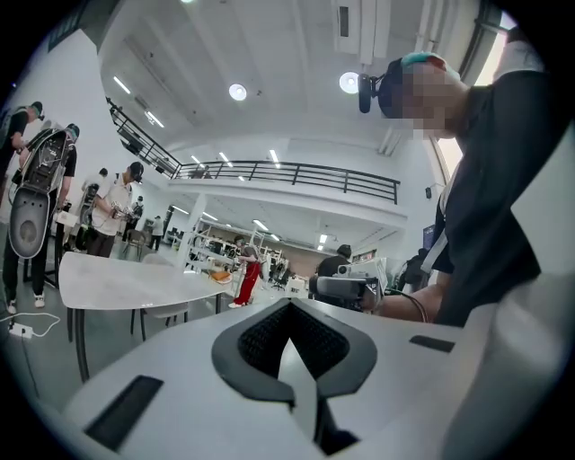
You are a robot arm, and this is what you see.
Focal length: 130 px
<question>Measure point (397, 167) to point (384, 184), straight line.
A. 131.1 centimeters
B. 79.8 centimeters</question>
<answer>B</answer>
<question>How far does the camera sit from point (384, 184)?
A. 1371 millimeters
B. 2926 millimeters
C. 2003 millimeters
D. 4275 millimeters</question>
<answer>B</answer>
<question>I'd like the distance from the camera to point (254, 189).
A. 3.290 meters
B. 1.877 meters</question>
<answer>A</answer>
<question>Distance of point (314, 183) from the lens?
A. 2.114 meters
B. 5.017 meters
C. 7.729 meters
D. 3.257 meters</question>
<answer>D</answer>
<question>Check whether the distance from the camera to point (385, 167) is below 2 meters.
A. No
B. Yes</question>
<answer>A</answer>
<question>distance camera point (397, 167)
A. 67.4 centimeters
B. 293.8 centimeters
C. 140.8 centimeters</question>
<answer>B</answer>
